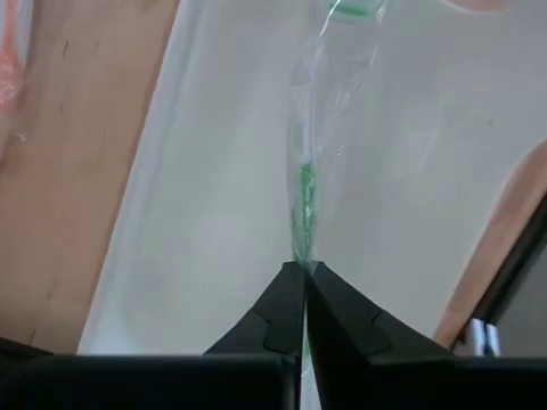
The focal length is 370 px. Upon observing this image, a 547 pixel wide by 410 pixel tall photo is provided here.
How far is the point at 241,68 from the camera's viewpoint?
17.8 cm

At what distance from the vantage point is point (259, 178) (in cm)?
19.1

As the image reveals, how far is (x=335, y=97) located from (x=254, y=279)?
10.5 centimetres

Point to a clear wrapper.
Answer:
[305,204]

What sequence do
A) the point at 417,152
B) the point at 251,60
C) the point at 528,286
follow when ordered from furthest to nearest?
the point at 528,286 > the point at 417,152 > the point at 251,60

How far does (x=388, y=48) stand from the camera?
186mm

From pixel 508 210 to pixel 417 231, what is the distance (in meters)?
0.060

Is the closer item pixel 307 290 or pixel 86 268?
pixel 307 290

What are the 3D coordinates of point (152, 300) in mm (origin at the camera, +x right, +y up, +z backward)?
(-65, -51, -197)

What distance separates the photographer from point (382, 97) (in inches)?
7.53

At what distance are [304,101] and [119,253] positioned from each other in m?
0.122

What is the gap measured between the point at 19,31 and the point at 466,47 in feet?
0.703

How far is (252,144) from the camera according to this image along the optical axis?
0.612ft

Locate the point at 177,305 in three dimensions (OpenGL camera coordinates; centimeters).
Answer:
(-5.2, -5.5, -20.0)

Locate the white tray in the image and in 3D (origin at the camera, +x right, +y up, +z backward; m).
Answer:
(204, 229), at (-0.036, -0.013, -0.193)

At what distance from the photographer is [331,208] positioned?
0.200 meters

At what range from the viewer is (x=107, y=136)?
17.6cm

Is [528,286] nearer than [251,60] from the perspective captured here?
No

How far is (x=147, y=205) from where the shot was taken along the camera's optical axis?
0.609 feet
